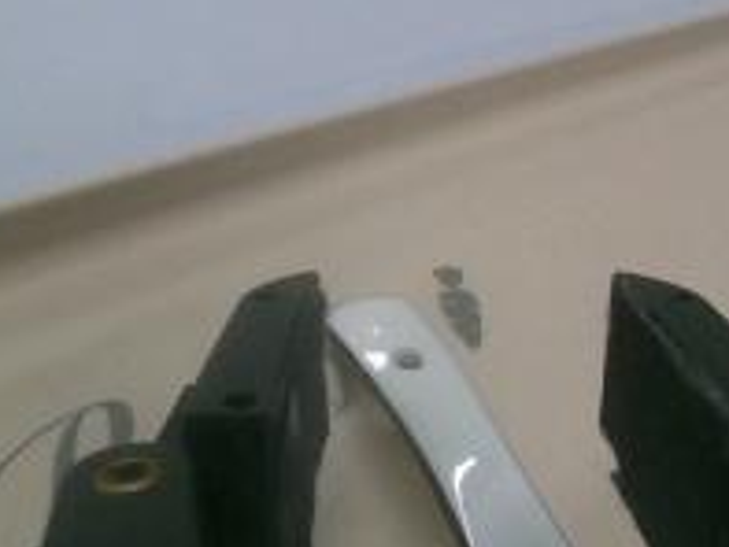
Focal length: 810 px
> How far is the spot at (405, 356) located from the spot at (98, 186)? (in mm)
64 mm
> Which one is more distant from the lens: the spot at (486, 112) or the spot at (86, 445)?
The spot at (486, 112)
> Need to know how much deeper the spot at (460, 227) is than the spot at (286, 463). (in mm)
96 mm
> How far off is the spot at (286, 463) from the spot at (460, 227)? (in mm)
105 mm
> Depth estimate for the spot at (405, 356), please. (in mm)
144 mm
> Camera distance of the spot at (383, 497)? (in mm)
131 mm
